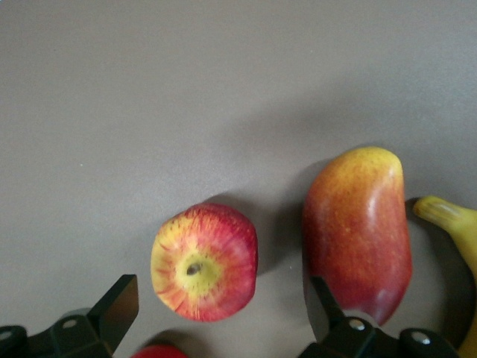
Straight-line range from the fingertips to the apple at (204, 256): 0.022 m.
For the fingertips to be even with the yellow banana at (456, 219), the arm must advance 0.028 m.
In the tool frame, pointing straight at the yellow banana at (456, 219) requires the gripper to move up.
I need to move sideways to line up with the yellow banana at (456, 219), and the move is 0.153 m to the right.
